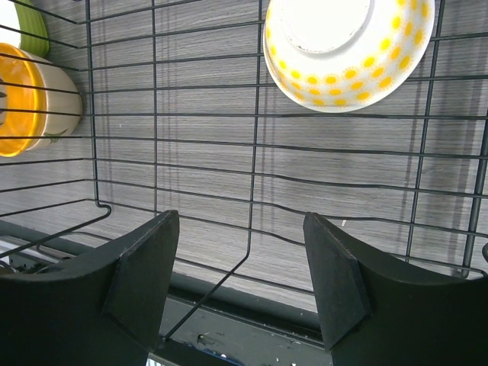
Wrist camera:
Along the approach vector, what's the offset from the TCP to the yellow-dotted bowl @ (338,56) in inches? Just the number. 3.9
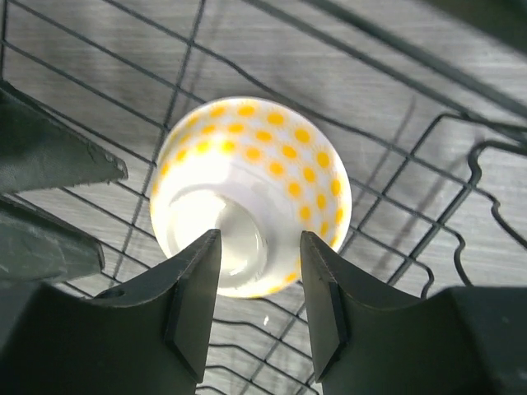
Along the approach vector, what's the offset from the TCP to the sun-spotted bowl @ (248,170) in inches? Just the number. 0.7
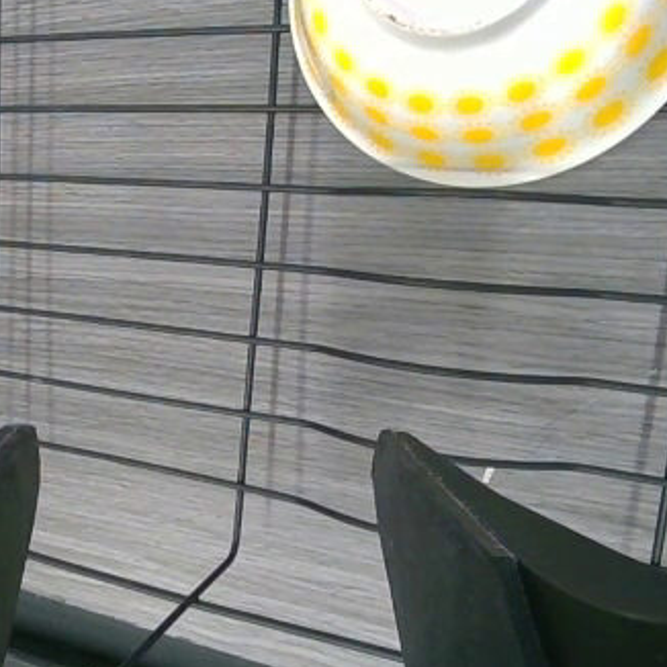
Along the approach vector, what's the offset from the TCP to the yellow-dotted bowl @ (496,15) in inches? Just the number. 3.9
